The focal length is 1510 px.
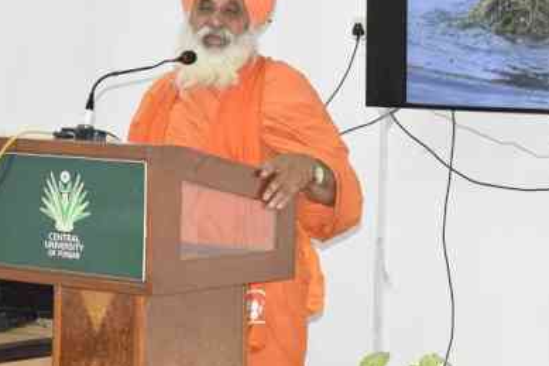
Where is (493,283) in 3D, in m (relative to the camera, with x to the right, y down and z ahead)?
(0.68, 0.31, 4.70)

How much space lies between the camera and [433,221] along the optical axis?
15.8ft

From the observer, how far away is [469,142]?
15.5ft

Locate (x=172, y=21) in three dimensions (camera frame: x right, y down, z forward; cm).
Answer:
(-37, -59, 555)

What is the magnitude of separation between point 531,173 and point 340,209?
1.43 meters

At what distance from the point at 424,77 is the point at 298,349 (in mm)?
1379

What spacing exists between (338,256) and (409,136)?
0.49m

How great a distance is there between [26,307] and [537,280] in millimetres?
1605

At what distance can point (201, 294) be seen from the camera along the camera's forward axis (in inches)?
106

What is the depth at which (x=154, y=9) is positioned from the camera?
18.4 feet

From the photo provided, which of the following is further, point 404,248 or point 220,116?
point 404,248

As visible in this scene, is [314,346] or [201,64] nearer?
[201,64]

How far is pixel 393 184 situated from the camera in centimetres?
492

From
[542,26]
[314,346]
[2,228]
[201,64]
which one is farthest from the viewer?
[314,346]

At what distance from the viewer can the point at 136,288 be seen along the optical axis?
8.20ft

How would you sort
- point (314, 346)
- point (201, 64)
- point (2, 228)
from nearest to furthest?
point (2, 228)
point (201, 64)
point (314, 346)

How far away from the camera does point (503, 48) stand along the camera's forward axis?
4.43 metres

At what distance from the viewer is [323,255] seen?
5103mm

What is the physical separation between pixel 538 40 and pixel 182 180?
6.76ft

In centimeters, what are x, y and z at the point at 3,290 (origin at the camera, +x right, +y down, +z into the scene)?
(-69, 27, 389)

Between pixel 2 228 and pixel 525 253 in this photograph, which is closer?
pixel 2 228

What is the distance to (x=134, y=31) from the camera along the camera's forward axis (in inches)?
223

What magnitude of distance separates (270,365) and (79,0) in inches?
109
